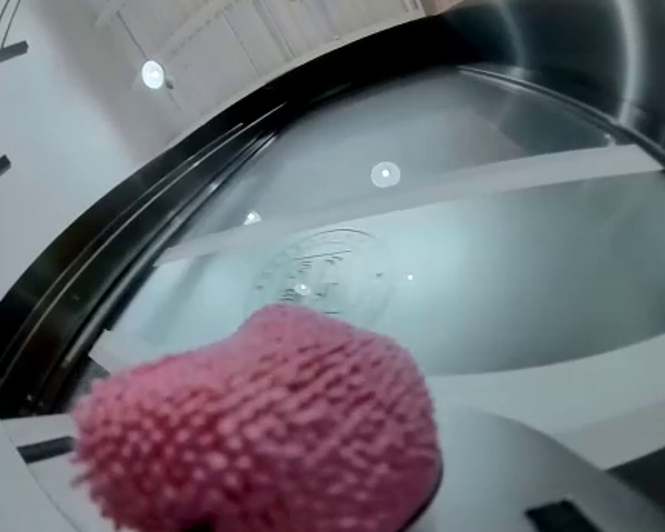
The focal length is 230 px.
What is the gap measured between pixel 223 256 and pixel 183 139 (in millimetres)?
1519

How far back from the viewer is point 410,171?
230 millimetres

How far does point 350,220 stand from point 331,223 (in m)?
0.019

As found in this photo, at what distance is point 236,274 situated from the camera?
8.66 inches

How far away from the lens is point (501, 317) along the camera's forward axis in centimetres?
10.2

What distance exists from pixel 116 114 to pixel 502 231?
5970mm

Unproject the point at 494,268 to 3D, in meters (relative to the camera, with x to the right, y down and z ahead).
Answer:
(0.092, 0.002, 0.121)

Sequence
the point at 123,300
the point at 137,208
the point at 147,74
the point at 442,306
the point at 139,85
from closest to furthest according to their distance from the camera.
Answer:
the point at 442,306
the point at 123,300
the point at 137,208
the point at 147,74
the point at 139,85

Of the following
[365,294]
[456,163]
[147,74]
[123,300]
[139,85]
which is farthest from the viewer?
[139,85]

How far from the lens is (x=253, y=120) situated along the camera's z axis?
1.089m

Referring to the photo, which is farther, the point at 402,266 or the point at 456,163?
the point at 456,163

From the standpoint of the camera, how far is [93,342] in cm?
23.3

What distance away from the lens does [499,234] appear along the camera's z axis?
5.27 inches

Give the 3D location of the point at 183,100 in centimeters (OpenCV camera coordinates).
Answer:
(-303.5, -351.1, 360.1)

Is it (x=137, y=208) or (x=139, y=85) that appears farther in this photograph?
(x=139, y=85)

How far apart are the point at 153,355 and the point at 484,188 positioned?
0.329m

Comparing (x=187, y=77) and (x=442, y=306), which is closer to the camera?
(x=442, y=306)

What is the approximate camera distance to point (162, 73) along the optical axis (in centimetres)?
257.1

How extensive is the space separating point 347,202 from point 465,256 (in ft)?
0.440

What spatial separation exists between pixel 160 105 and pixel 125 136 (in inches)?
45.46

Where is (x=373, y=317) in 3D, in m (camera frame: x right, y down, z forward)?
(0.024, 0.029, 0.132)

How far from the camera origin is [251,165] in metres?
0.580

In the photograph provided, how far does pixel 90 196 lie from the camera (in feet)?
8.517
